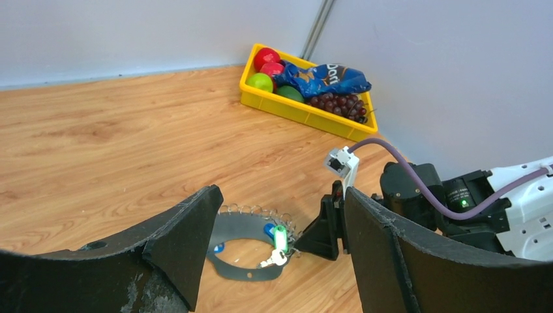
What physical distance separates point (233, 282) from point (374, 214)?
14.74 inches

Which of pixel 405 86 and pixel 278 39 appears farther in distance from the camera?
pixel 278 39

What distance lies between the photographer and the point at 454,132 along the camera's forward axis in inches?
29.73

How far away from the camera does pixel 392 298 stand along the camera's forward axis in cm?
8.6

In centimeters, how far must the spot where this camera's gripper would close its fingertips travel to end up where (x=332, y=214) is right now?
27.6

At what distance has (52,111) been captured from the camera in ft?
1.701

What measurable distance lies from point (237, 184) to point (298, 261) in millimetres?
182

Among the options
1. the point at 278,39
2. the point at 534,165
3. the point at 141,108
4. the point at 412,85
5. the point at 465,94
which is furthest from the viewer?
the point at 278,39

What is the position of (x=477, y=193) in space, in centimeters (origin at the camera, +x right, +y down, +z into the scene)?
(24.5, 4.3, 34.9)

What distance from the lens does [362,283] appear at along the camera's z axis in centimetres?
11.7

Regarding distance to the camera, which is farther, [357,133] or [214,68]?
[214,68]

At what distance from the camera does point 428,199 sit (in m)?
0.321

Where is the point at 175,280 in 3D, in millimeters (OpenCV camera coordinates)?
(-35, 39, 91)

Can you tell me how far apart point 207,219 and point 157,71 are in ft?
2.263

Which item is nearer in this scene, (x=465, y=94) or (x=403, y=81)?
(x=465, y=94)

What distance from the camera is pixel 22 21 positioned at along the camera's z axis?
48.6 centimetres

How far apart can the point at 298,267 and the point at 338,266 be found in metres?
0.077

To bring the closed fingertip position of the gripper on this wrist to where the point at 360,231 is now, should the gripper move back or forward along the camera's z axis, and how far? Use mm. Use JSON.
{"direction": "back", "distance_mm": 30}

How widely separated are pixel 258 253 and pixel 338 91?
0.459 m

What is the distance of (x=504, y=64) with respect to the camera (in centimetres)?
63.8

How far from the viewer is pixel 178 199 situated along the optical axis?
1.586ft

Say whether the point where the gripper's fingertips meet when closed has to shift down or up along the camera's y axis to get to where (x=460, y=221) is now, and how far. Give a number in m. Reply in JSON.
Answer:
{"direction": "down", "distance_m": 0.057}

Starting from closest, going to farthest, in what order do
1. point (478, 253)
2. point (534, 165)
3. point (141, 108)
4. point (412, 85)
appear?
1. point (478, 253)
2. point (534, 165)
3. point (141, 108)
4. point (412, 85)

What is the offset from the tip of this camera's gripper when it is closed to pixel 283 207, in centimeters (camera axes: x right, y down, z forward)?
(0.6, 7.5, 39.9)

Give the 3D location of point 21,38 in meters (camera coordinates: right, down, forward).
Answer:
(-0.467, -0.216, 0.502)

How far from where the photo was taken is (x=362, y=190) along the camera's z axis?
0.653 m

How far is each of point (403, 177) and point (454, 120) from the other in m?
0.528
